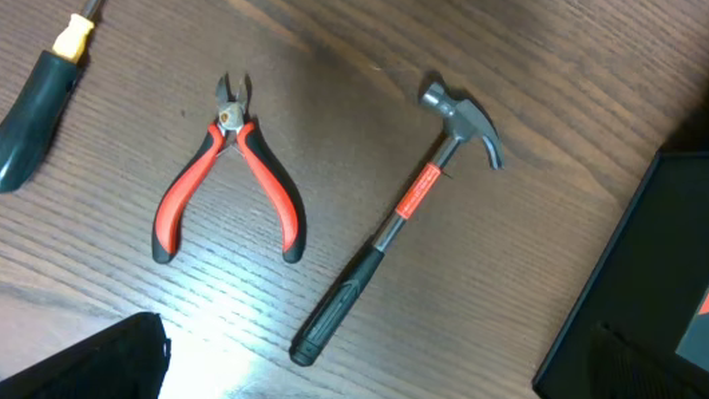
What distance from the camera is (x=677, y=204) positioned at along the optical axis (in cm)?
24.5

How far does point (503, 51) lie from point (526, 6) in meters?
0.03

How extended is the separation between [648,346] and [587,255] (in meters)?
0.23

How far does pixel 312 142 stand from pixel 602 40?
199mm

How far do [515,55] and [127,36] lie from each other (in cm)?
22.7

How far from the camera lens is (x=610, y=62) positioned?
0.891 feet

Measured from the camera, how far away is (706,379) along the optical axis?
6.4 cm

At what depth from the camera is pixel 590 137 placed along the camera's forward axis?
275mm

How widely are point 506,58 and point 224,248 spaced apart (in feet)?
0.68

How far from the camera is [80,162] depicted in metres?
0.24

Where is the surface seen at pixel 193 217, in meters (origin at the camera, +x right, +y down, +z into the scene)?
(-0.092, 0.010, 0.254)

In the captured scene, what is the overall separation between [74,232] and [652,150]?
14.23 inches

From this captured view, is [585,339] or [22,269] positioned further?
[585,339]

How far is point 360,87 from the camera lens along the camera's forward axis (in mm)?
257

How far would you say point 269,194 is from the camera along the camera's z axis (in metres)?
0.25

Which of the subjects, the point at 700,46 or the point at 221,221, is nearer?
the point at 221,221

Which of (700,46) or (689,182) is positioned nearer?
(689,182)

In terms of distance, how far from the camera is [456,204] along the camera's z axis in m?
0.27

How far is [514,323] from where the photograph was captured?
28.1 centimetres

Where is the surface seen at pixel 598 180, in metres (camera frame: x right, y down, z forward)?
(0.162, -0.013, 0.278)

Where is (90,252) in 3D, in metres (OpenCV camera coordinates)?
(-0.147, 0.029, 0.250)
